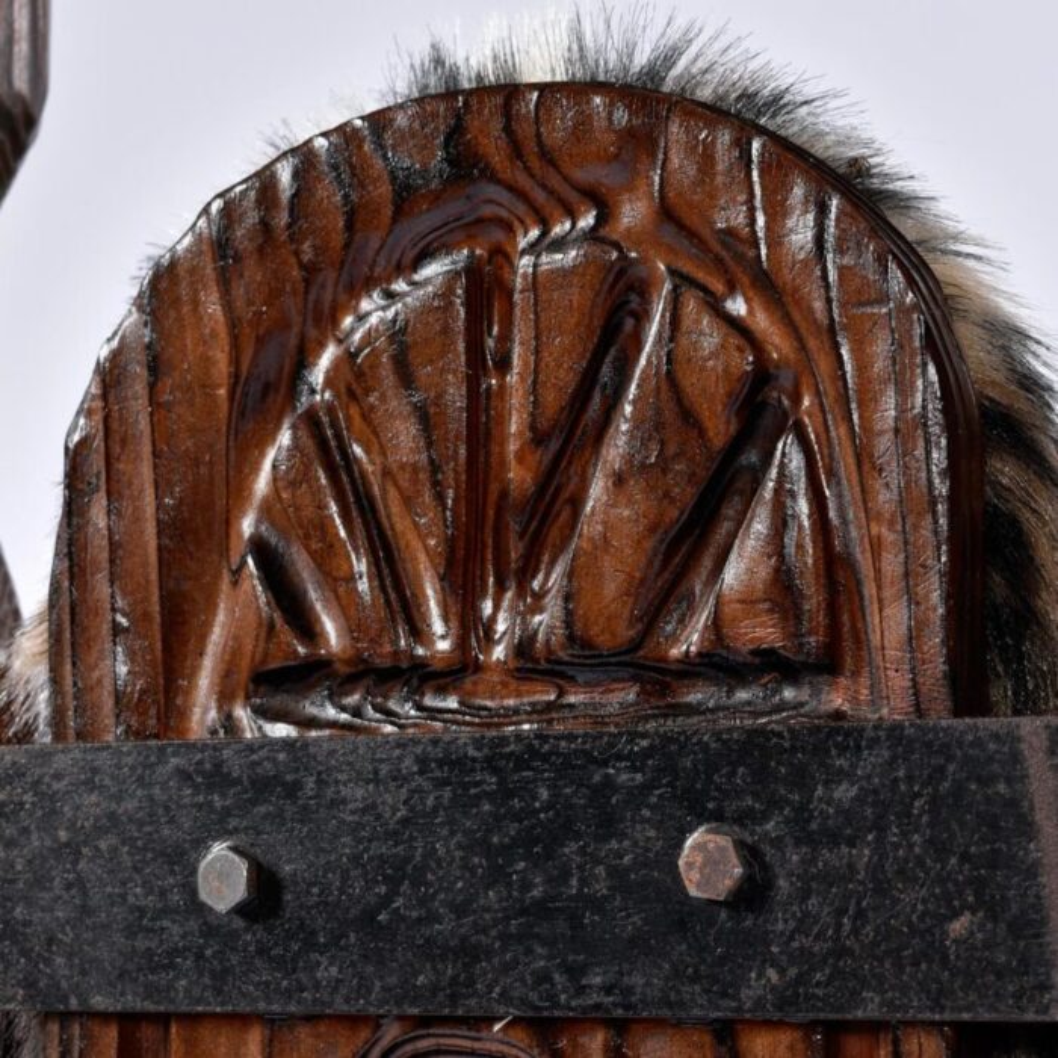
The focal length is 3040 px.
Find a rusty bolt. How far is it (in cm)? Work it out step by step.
Pixel: (714, 865)
Edge pixels: (702, 827), (724, 903)
Span in the image = √((724 − 702)² + (903 − 827)²) = 79 px
True span ≈ 1.8 cm
Distance = focal length × true span ÷ span in the image = 3040 × 1.8 ÷ 79 = 69.3 cm
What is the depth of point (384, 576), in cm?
76.1
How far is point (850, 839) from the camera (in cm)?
69.1
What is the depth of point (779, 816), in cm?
69.5
